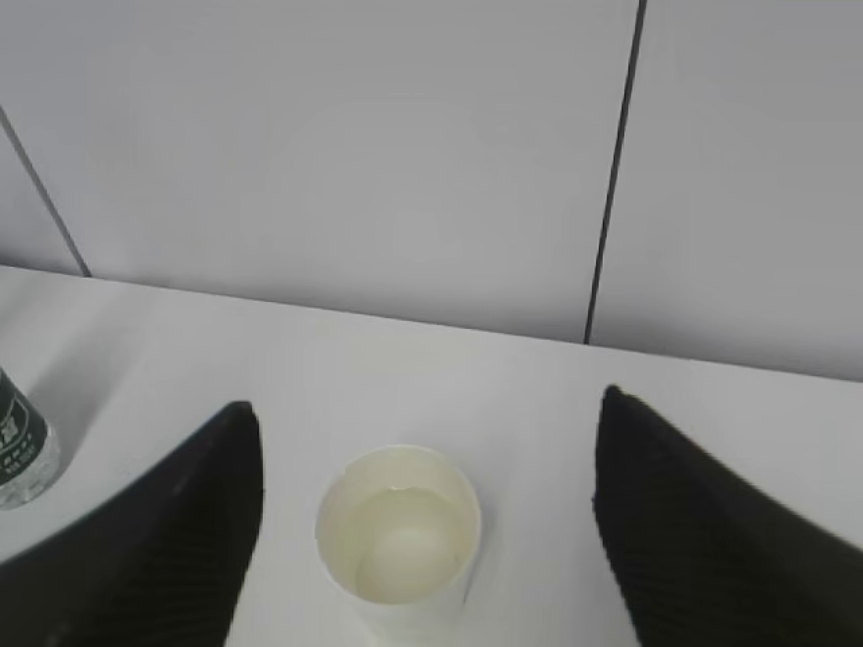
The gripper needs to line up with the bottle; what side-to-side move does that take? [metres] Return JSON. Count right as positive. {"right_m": -0.228}
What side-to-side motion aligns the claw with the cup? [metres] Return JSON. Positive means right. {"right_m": -0.013}
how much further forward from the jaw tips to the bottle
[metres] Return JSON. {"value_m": 0.226}
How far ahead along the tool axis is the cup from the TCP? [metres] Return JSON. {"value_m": 0.177}
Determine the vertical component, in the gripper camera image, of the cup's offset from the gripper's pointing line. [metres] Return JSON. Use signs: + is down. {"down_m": 0.183}
